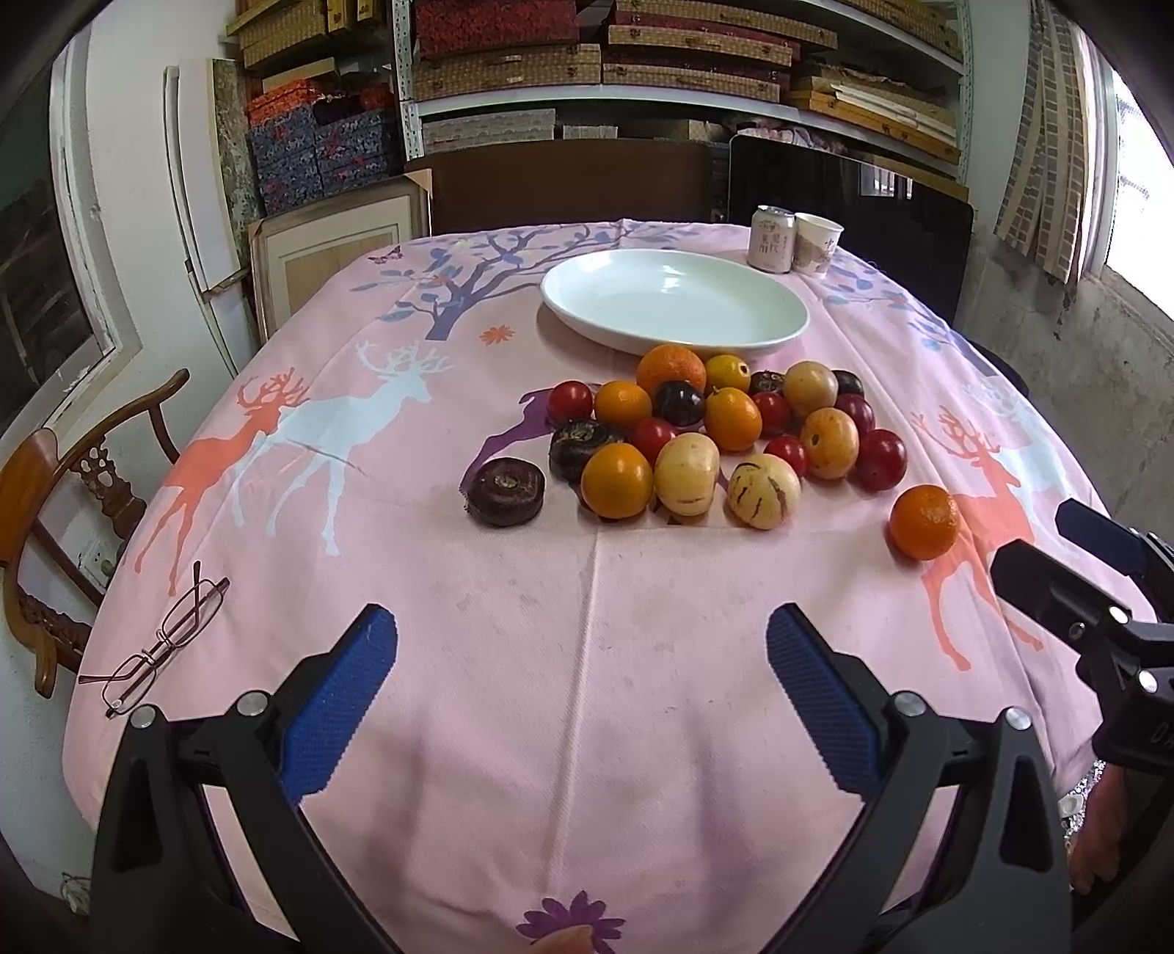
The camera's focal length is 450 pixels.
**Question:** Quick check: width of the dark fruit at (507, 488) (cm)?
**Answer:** 4.0 cm

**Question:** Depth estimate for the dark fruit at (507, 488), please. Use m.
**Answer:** 0.233 m

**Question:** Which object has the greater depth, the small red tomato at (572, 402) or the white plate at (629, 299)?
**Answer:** The white plate

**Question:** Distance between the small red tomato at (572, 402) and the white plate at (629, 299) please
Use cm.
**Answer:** 20.4 cm

